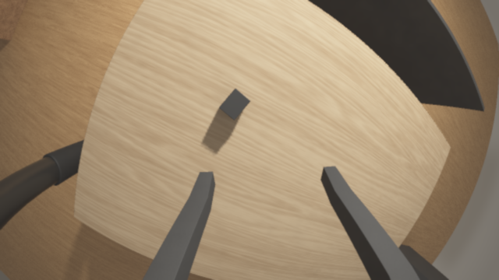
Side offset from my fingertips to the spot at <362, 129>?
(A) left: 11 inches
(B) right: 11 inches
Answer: (B)
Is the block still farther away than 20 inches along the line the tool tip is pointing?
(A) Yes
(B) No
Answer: (B)
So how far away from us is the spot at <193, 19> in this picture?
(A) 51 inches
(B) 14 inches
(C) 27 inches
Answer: (B)
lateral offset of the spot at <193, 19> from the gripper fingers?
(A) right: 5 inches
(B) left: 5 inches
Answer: (B)
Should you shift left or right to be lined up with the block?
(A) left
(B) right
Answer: (A)
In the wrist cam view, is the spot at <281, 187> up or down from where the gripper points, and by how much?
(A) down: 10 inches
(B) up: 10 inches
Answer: (A)
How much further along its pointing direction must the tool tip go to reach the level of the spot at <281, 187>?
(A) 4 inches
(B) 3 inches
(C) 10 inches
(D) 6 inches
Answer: (C)
